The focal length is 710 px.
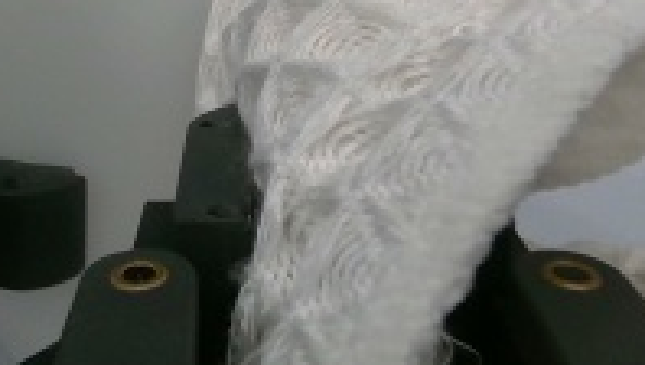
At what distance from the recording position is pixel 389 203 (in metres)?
0.070

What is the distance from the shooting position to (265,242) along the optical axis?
0.078 metres

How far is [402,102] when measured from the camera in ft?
0.253

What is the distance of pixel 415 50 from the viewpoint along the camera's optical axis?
0.262 feet

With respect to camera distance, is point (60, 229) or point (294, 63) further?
point (60, 229)

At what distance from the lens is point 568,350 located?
6.6cm

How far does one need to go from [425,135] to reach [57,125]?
8.1 cm

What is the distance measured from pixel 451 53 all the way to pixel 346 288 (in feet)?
0.094

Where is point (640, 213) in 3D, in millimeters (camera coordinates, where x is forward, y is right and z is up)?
(247, 105, -10)

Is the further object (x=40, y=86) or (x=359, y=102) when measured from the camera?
(x=40, y=86)

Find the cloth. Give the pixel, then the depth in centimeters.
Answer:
[447,30], 8.0 centimeters

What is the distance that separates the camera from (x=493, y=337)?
0.264 feet

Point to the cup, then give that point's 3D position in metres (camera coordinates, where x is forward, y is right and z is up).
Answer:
(37, 14), at (0.116, -0.049, 0.029)

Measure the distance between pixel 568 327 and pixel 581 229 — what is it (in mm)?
187

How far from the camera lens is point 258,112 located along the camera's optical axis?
89 mm

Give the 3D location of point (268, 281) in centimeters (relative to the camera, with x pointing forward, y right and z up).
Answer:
(7.5, -0.6, -1.0)

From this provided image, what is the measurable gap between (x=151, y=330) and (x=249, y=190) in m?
0.027

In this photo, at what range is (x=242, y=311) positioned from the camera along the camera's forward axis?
78 millimetres
